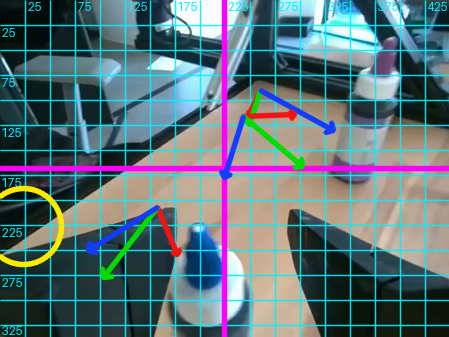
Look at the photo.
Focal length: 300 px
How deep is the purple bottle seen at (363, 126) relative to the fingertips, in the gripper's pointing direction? Roughly 5.4 inches
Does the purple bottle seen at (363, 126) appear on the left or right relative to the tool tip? Right
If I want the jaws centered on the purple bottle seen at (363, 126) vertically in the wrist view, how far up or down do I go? Up by 0.1 inches
